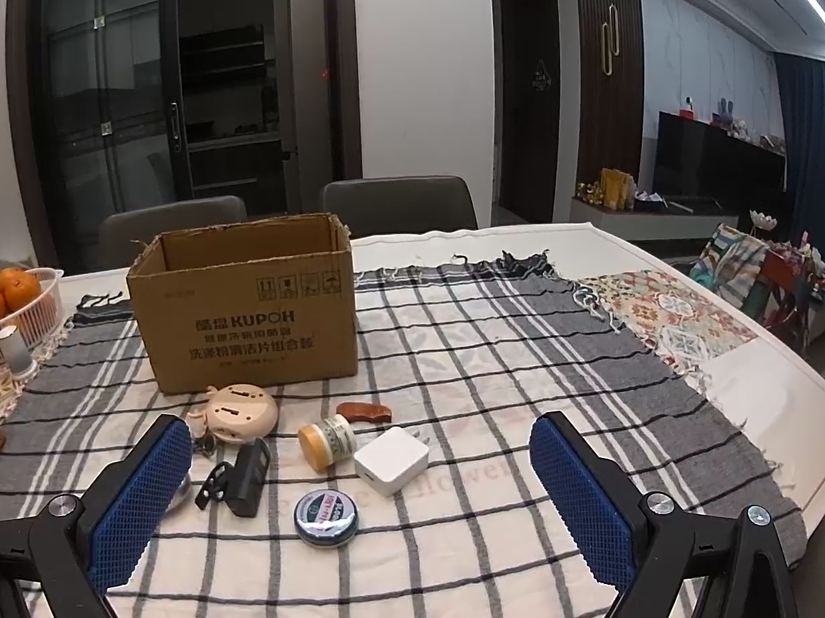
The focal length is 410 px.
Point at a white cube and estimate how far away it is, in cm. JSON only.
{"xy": [391, 460], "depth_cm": 32.4}
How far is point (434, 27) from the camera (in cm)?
139.5
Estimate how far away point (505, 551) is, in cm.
25.5
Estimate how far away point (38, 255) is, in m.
1.510
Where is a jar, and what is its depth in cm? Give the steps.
Pixel: (328, 441)
Opposite edges: (302, 453), (354, 434)
Span in the image = √((354 - 302)² + (453 - 434)²) = 55 px
Actual span ≈ 4.8 cm
Distance from the camera = focal length × actual span / span in the image = 410 × 4.8 / 55 = 35.8 cm
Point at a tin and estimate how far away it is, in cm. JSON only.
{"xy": [327, 517], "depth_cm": 27.9}
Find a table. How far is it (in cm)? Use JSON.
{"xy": [487, 540], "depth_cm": 26.7}
